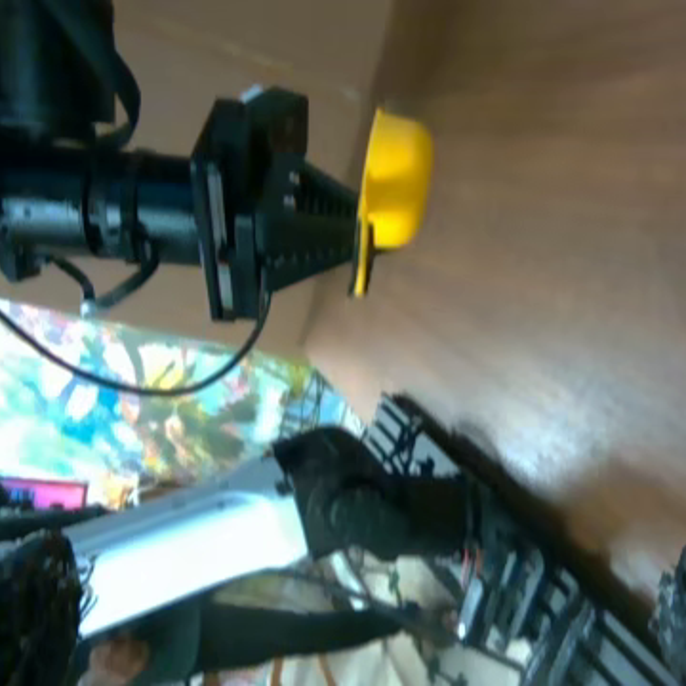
Along the line the hand is pointing, how far ahead of the fingertips does the yellow plastic scoop lie? Use a full sentence.

Projected onto the approach axis, the distance from the fingertips to the yellow plastic scoop comes to 206 mm.

Which direction and how far sideways to align the fingertips with the yellow plastic scoop? Use a full sentence.

To line the gripper up with the yellow plastic scoop, it needs to move 4 mm to the right.

by how far is the yellow plastic scoop above or below the gripper axis in the wrist cam image
Use a full sentence.

From the hand camera's perspective, the yellow plastic scoop is offset from the gripper centerline by 18 mm up.

